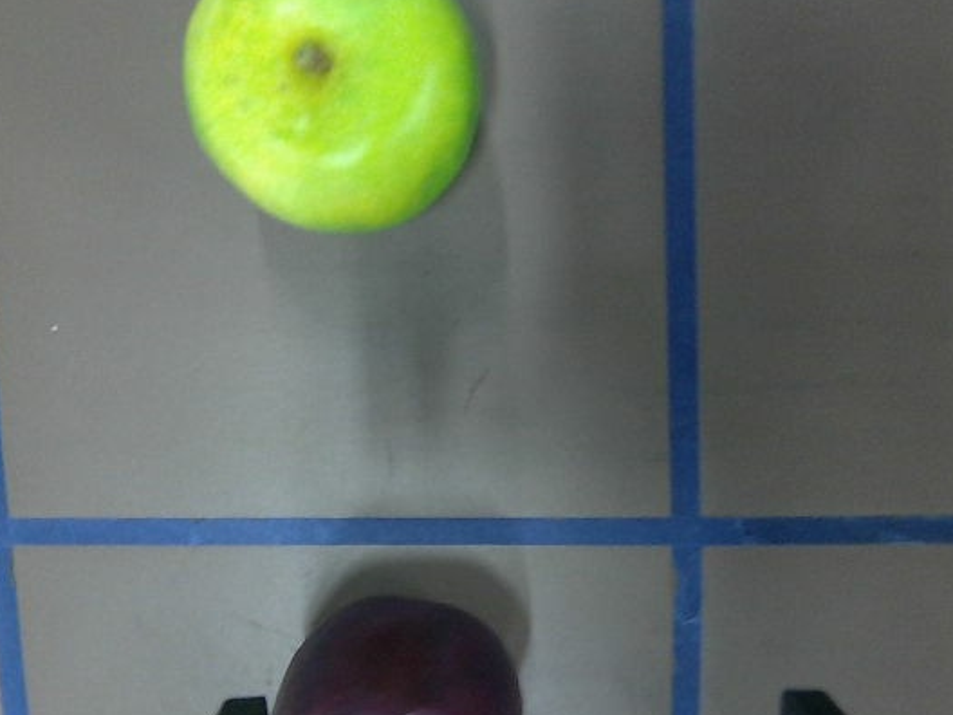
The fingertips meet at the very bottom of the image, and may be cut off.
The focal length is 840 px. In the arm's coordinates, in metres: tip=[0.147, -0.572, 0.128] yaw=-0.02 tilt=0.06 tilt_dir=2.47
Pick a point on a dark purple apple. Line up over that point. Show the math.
Dark purple apple: at (399, 697)
Where the gripper would land: (510, 552)
Offset right in the image ≈ -0.031 m
Offset up in the image ≈ -0.026 m
Image right, in the arm's axes = (cos(yaw), sin(yaw)) = (cos(-0.02), sin(-0.02)) = (1.000, -0.020)
Image up, in the arm's axes = (-sin(yaw), cos(yaw)) = (0.020, 1.000)
Move = offset right * image right + offset up * image up = -0.031 * (1.000, -0.020) + (-0.026) * (0.020, 1.000) = (-0.032, -0.025) m
Target = tip + move = (0.147, -0.572) + (-0.032, -0.025) = (0.115, -0.597) m
Length of the move = sqrt((-0.032)^2 + (-0.025)^2) = 0.041 m
Lined up to begin with (within 0.02 m)? 0.041 >= 0.02, so no
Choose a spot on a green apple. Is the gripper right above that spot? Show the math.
Green apple: at (334, 87)
Where the gripper would land: (510, 552)
Offset right in the image ≈ -0.043 m
Offset up in the image ≈ 0.136 m
Image right, in the arm's axes = (cos(yaw), sin(yaw)) = (cos(-0.02), sin(-0.02)) = (1.000, -0.020)
Image up, in the arm's axes = (-sin(yaw), cos(yaw)) = (0.020, 1.000)
Move = offset right * image right + offset up * image up = -0.043 * (1.000, -0.020) + 0.136 * (0.020, 1.000) = (-0.040, 0.137) m
Target = tip + move = (0.147, -0.572) + (-0.040, 0.137) = (0.107, -0.435) m
Length of the move = sqrt((-0.040)^2 + 0.137^2) = 0.143 m
Lined up (within 0.02 m)? 0.143 >= 0.02, so no
